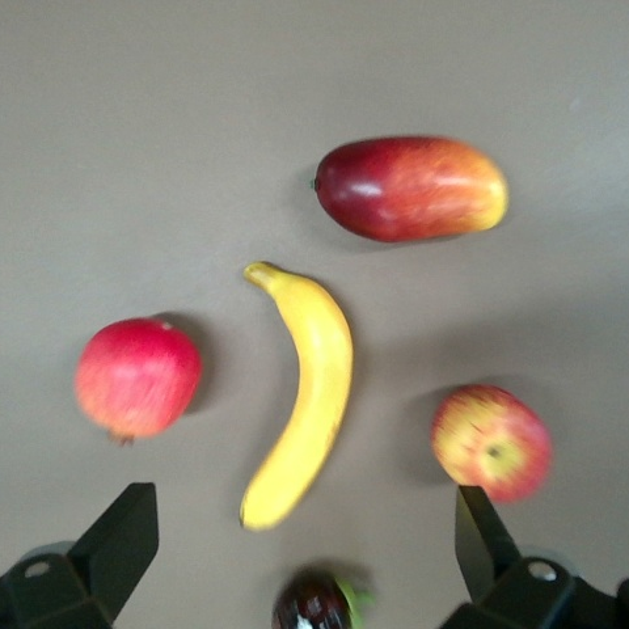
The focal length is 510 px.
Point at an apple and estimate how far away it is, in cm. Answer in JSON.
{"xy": [489, 442], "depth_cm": 31.3}
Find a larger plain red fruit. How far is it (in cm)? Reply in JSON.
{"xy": [138, 376], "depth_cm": 31.1}
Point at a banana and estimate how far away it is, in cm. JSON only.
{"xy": [312, 315], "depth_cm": 33.9}
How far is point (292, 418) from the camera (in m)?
0.348
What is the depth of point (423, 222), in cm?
31.6
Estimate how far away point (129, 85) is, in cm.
35.8
